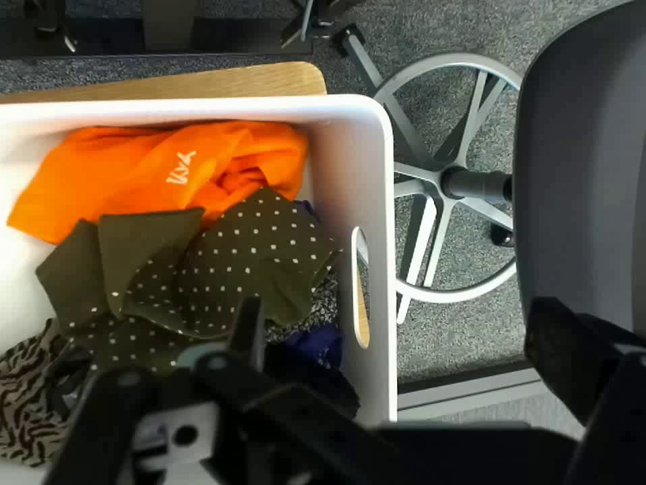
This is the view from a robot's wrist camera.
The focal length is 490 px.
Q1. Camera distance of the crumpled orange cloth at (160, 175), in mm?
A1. 377 mm.

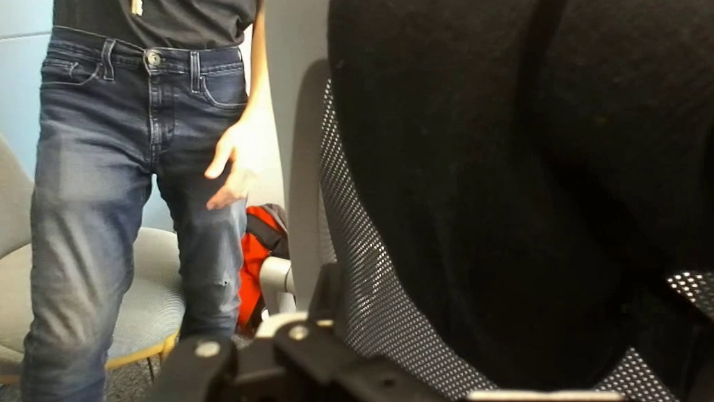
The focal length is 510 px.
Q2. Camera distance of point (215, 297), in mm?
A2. 966 mm.

